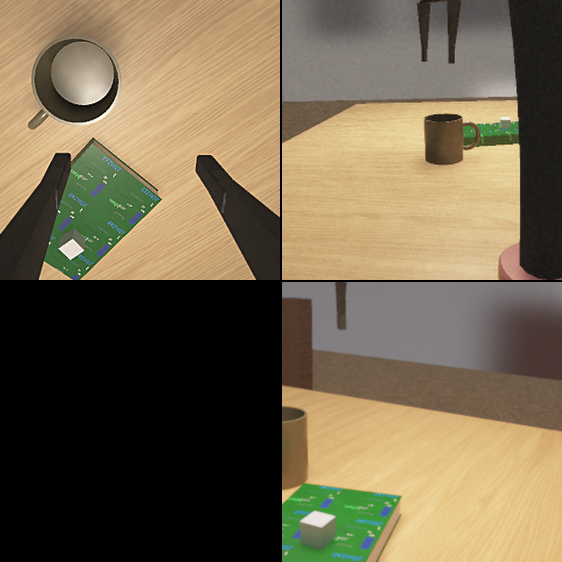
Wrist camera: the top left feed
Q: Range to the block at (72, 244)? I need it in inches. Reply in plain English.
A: It's roughly 13.7 inches from the lens.
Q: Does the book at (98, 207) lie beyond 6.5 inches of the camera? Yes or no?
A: Yes
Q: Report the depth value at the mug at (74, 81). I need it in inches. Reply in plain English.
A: Estimated at 12.8 inches.
